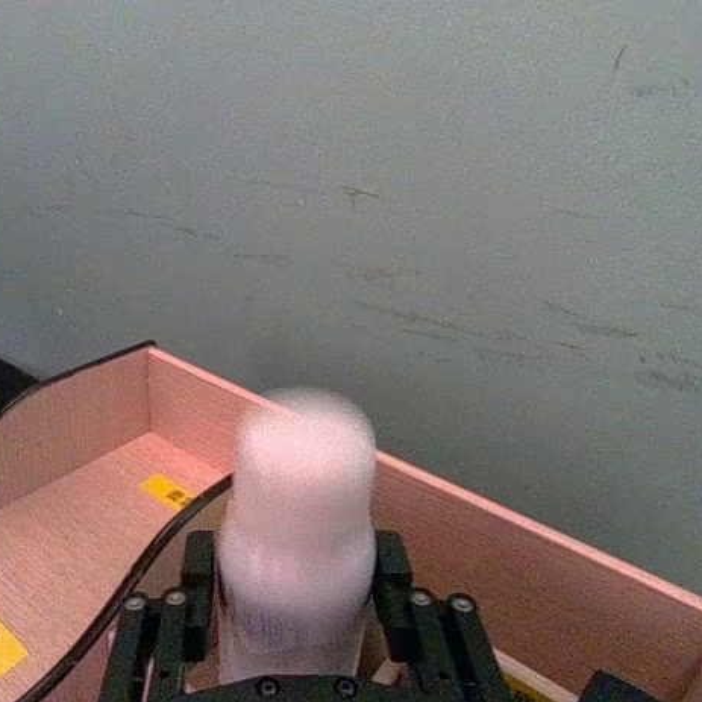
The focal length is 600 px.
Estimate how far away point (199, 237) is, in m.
0.387
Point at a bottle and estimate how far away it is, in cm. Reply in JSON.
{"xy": [297, 531], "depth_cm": 13.2}
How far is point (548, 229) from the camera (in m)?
0.261
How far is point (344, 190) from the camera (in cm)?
31.3
